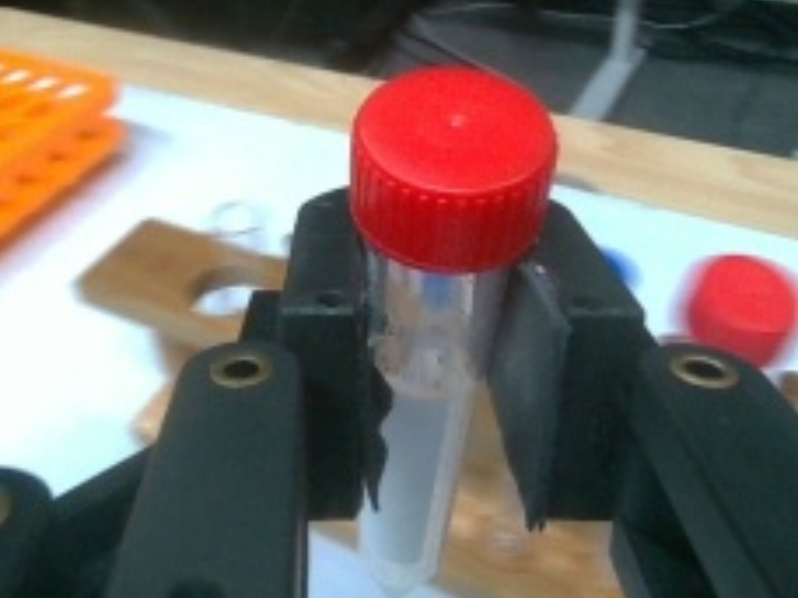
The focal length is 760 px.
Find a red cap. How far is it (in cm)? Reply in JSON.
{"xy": [453, 131], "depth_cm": 8.0}
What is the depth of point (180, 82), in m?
0.539
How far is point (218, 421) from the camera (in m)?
0.064
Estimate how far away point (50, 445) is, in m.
0.282
